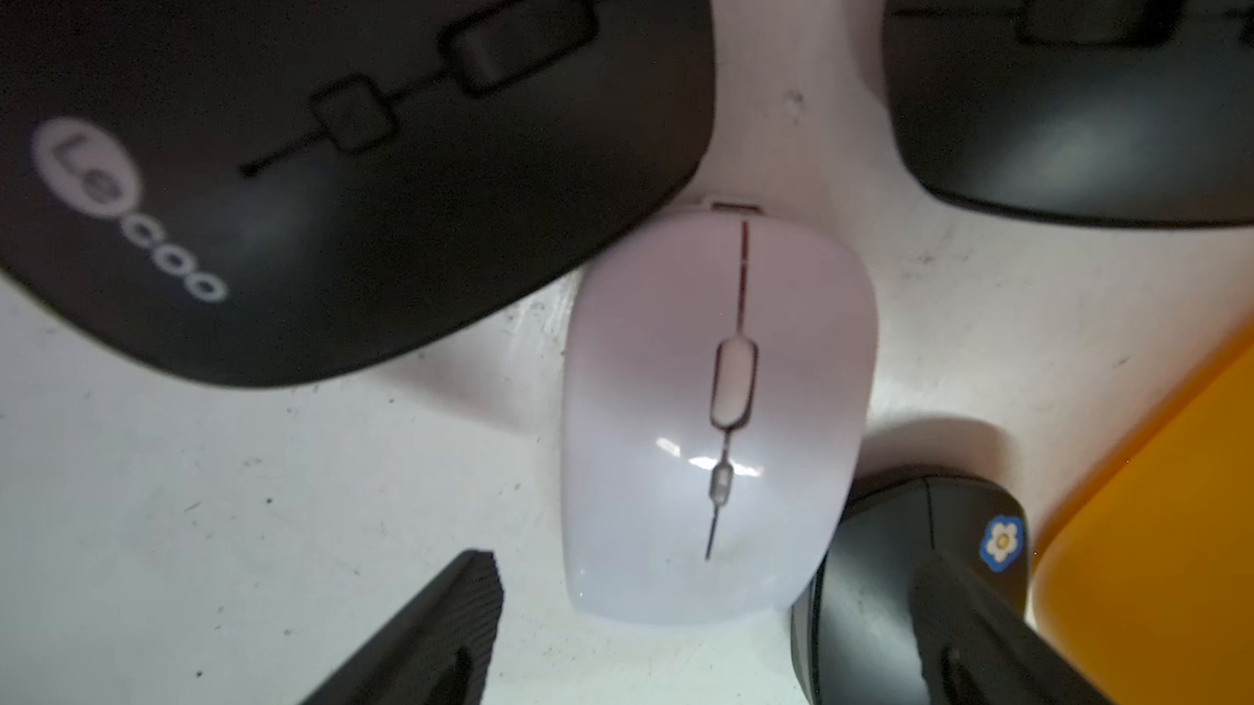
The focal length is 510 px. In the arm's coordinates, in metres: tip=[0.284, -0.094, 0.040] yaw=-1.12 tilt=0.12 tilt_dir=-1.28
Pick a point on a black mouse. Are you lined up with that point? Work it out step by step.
Black mouse: pixel (341, 81)
Spot straight below the gripper: (697, 556)
Gap right in the picture: about -0.037 m
Gap up in the picture: about 0.084 m
Picture right, in the arm's axes = (cos(yaw), sin(yaw)) = (cos(-1.12), sin(-1.12)) = (0.436, -0.900)
Picture up, in the arm's axes = (-sin(yaw), cos(yaw)) = (0.900, 0.436)
Move = gap right * picture right + gap up * picture up = -0.037 * (0.436, -0.900) + 0.084 * (0.900, 0.436) = (0.059, 0.070) m
New position = tip + move = (0.284, -0.094) + (0.059, 0.070) = (0.343, -0.024) m
Length of the move = sqrt(0.059^2 + 0.070^2) = 0.092 m
Lined up (within 0.02 m)? 0.092 >= 0.02, so no
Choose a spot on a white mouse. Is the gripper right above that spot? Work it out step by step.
White mouse: pixel (721, 334)
Spot straight below the gripper: (697, 556)
Gap right in the picture: about 0.004 m
Gap up in the picture: about 0.046 m
Picture right, in the arm's axes = (cos(yaw), sin(yaw)) = (cos(-1.12), sin(-1.12)) = (0.436, -0.900)
Picture up, in the arm's axes = (-sin(yaw), cos(yaw)) = (0.900, 0.436)
Move = gap right * picture right + gap up * picture up = 0.004 * (0.436, -0.900) + 0.046 * (0.900, 0.436) = (0.043, 0.016) m
New position = tip + move = (0.284, -0.094) + (0.043, 0.016) = (0.327, -0.078) m
Length of the move = sqrt(0.043^2 + 0.016^2) = 0.046 m
Lined up (within 0.02 m)? 0.046 >= 0.02, so no
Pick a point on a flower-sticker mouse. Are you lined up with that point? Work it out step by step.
Flower-sticker mouse: pixel (1004, 536)
Spot straight below the gripper: (697, 556)
Gap right in the picture: about 0.073 m
Gap up in the picture: about -0.014 m, after correcting for the viewing angle (in raw pixels, the point is above the landing spot)
Picture right, in the arm's axes = (cos(yaw), sin(yaw)) = (cos(-1.12), sin(-1.12)) = (0.436, -0.900)
Picture up, in the arm's axes = (-sin(yaw), cos(yaw)) = (0.900, 0.436)
Move = gap right * picture right + gap up * picture up = 0.073 * (0.436, -0.900) + (-0.014) * (0.900, 0.436) = (0.019, -0.072) m
New position = tip + move = (0.284, -0.094) + (0.019, -0.072) = (0.303, -0.166) m
Length of the move = sqrt(0.019^2 + (-0.072)^2) = 0.074 m
Lined up (within 0.02 m)? 0.074 >= 0.02, so no
